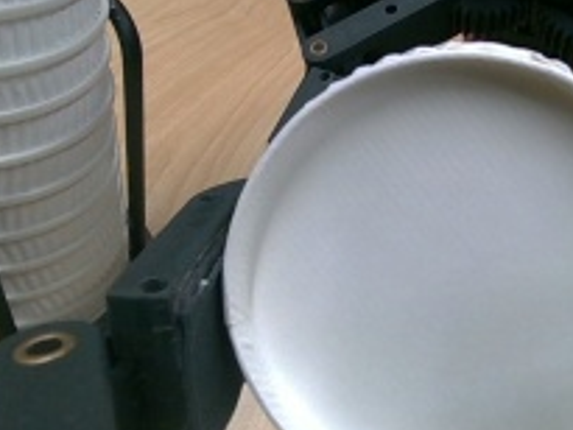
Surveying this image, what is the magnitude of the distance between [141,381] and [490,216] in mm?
47

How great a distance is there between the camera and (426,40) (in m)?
0.17

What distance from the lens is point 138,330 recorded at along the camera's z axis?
74 mm

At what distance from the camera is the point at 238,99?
1.325 ft

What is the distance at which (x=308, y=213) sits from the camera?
8.1cm

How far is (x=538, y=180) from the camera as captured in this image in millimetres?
73

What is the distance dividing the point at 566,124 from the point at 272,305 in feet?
0.15

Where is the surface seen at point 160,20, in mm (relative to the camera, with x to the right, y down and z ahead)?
(-91, -144, 464)

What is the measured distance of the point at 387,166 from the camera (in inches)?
3.04

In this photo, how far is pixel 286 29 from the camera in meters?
0.48

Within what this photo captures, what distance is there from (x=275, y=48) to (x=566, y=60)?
322 mm

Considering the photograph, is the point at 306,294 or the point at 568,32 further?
the point at 568,32

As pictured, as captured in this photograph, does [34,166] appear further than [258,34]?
No

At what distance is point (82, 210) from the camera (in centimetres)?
21.9

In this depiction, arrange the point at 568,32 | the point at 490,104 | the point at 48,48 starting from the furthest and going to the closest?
the point at 48,48
the point at 568,32
the point at 490,104

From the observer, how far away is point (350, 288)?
8.0 cm

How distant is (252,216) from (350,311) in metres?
0.02

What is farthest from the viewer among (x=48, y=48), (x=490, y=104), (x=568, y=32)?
(x=48, y=48)

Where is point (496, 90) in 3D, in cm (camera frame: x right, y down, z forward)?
(2.6, -1.6, 7.2)

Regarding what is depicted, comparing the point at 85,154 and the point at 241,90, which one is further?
the point at 241,90

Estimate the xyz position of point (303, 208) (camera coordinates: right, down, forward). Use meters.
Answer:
(0.002, -0.001, 0.081)
